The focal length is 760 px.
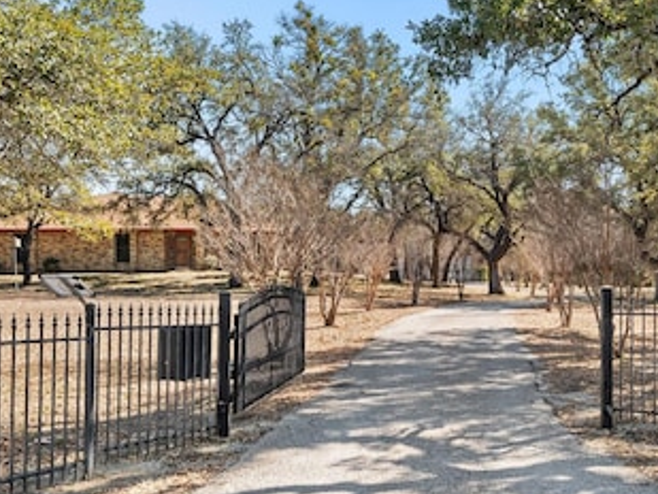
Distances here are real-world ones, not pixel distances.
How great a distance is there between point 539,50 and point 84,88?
550cm

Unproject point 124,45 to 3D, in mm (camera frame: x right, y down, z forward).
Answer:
(-3284, -3331, 13342)

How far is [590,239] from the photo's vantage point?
1421 centimetres

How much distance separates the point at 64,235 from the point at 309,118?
2839 cm

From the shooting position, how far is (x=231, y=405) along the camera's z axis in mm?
8326

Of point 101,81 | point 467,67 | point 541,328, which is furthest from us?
point 541,328

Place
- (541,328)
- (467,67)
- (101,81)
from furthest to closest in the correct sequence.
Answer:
(541,328), (101,81), (467,67)

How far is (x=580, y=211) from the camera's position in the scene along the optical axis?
15376 millimetres

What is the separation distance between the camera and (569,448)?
7095mm

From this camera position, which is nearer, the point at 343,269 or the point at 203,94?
the point at 343,269

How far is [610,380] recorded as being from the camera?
7.77 meters

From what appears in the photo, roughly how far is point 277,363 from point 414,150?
21788mm

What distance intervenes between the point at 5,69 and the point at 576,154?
14.2 m

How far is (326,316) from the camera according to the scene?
20.3 m

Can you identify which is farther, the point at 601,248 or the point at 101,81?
the point at 601,248

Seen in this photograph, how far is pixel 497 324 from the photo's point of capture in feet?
68.3

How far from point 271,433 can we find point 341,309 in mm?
18965

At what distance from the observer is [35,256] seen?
53.3 metres

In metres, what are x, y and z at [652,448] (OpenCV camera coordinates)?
(3.13, 1.96, 7.00)

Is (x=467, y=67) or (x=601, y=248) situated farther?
(x=601, y=248)

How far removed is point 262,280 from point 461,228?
939 inches

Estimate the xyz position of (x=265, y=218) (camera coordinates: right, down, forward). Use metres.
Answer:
(-1.20, -0.58, 15.66)

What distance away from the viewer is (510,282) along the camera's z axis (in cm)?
6028
